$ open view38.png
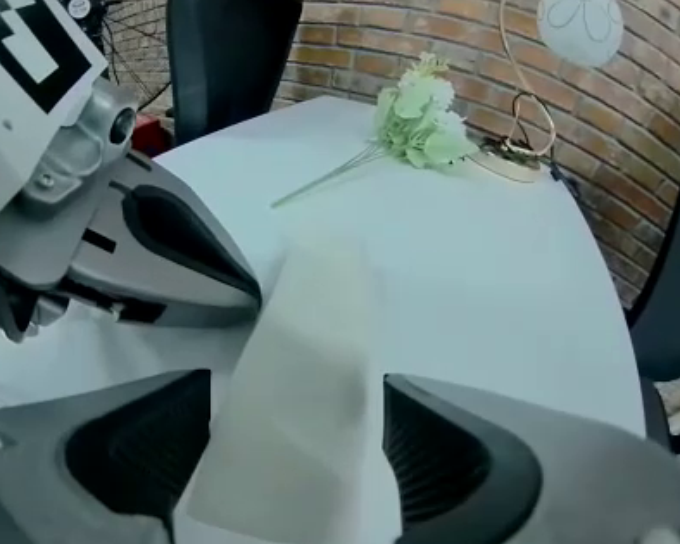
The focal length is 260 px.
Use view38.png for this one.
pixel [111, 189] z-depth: 85 mm
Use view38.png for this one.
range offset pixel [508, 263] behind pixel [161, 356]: 109 mm
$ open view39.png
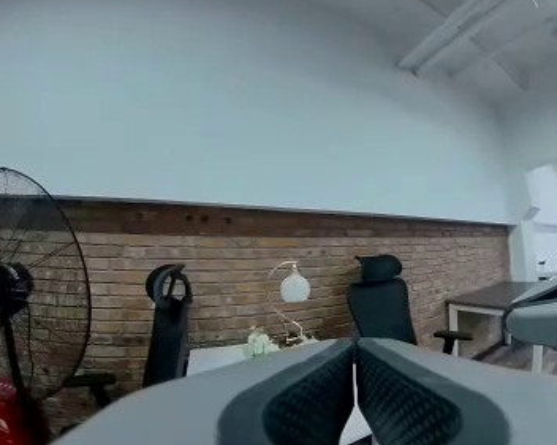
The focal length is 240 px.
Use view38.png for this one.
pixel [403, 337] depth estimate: 171 mm
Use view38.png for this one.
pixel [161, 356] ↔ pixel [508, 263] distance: 299 mm
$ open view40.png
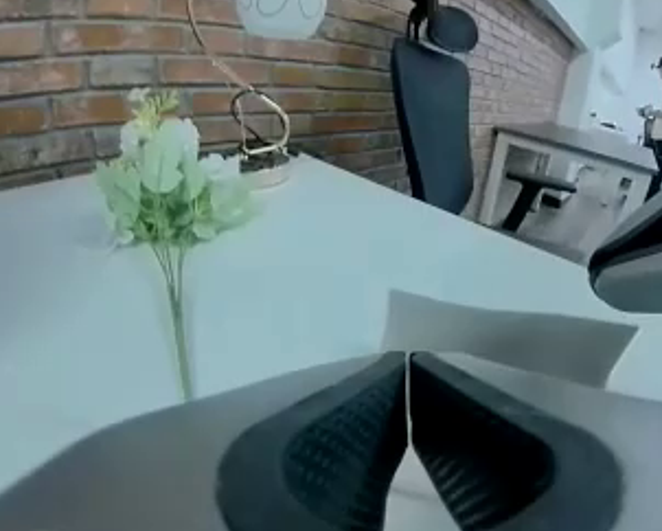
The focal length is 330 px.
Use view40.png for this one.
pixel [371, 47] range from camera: 765 mm
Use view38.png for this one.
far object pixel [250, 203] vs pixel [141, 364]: pixel [250, 203]
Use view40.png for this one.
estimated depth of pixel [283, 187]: 493 mm
